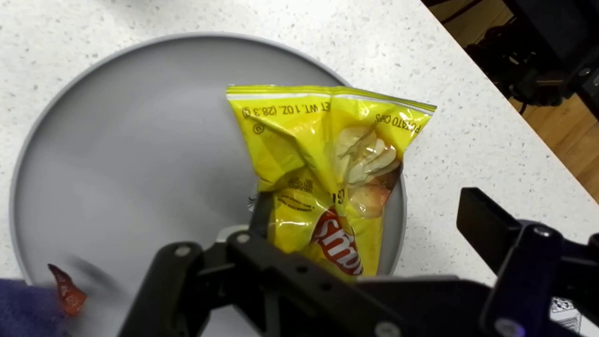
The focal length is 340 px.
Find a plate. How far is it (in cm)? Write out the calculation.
Pixel: (140, 140)
Endpoints: (21, 269), (283, 46)
Size in the image = √((283 - 21)² + (269 - 46)²) = 344 px
True size ≈ 22.8 cm
Distance = focal length × true size / size in the image = 340 × 22.8 / 344 = 22.5 cm
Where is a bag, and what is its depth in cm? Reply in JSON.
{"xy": [328, 154], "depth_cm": 20.3}
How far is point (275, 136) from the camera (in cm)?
19.0
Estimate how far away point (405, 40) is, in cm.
23.7
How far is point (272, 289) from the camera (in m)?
0.095
